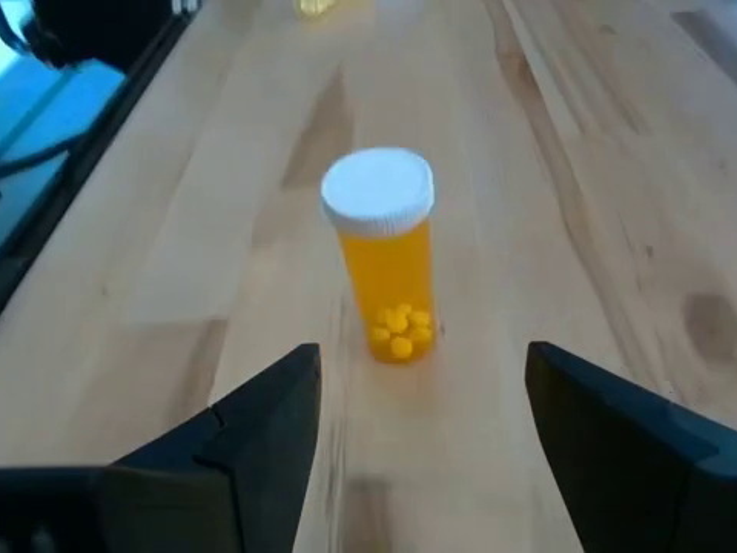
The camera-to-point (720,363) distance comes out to 14 cm.
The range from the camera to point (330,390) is 15 cm.
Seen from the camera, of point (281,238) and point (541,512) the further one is point (281,238).
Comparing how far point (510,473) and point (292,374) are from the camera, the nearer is point (292,374).
